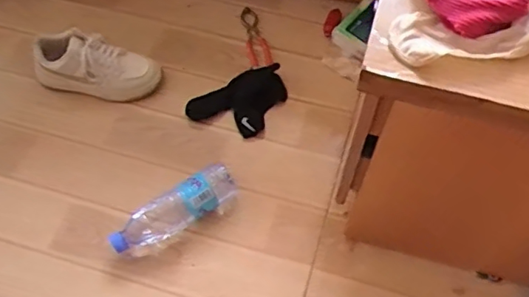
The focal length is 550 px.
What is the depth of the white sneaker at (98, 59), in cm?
104.2
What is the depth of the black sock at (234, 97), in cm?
102.5
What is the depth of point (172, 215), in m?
0.862
